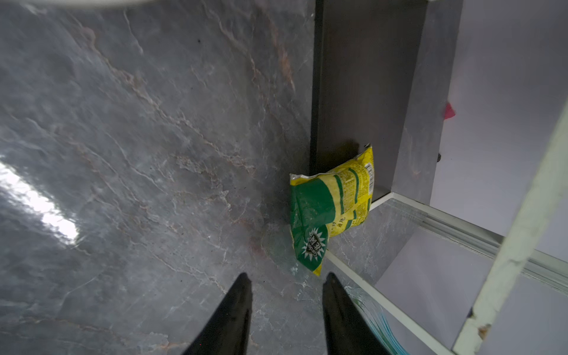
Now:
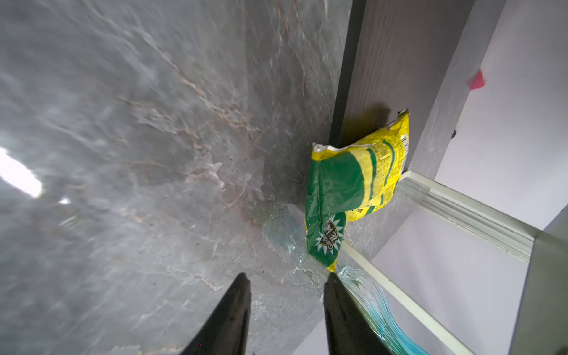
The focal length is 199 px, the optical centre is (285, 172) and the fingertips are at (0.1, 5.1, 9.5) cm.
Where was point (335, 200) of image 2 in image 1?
[311, 214]
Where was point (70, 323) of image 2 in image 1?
[127, 305]
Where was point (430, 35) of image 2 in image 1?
[381, 90]
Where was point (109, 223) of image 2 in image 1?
[158, 231]
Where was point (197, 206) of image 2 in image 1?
[212, 221]
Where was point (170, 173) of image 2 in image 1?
[196, 198]
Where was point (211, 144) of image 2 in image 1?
[221, 178]
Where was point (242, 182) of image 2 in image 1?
[243, 204]
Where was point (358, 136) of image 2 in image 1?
[332, 165]
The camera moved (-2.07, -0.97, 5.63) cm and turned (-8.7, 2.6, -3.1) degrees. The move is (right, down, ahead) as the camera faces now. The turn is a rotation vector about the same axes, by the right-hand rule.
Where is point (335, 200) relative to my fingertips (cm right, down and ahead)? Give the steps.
Match in image 1: (311, 214)
Lens distortion: small
Without the rotation = (311, 214) rotated by (8.7, -2.6, 3.1) degrees = (300, 184)
Disparity in x = 300 - 335 = -35 px
Pixels from centre = 300 - 285 = 15 px
Depth = (focal length * move right - pixels from centre * move ahead) / disparity = (199 * (-2.07) - 15 * 5.63) / (-35) = (-411.93 - 84.45) / (-35) = -496.38 / (-35) = 14.2 cm
Right of the camera = (x - centre x) * depth / focal length = (335 - 285) * 14.2 / 199 = 3.6 cm
Down from the camera = (y - centre y) * depth / focal length = (200 - 172) * 14.2 / 199 = 2.0 cm
From the fingertips = (right, down, depth) - fingertips = (3.6, 2.0, 14.2) - (0.1, 5.1, 9.5) = (3.5, -3.1, 4.7) cm
If I closed now, would that point be between the fingertips? no
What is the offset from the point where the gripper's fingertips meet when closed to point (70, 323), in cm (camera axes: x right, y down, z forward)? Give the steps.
Match in image 1: (127, 305)
Lens distortion: small
Without the rotation = (127, 305) rotated by (8.7, -2.6, 3.1) degrees = (120, 261)
Disparity in y = 261 - 323 = -62 px
Pixels from centre = 261 - 172 = 89 px
Depth = (focal length * move down - pixels from centre * move ahead) / disparity = (199 * (-0.97) - 89 * 5.63) / (-62) = (-193.03 - 501.07) / (-62) = -694.1 / (-62) = 11.2 cm
Right of the camera ~ -12.1 cm
Down from the camera ~ 7.9 cm
From the fingertips = (right, down, depth) - fingertips = (-12.1, 7.9, 11.2) - (0.1, 5.1, 9.5) = (-12.2, 2.8, 1.7) cm
If I closed now, would that point be between the fingertips? no
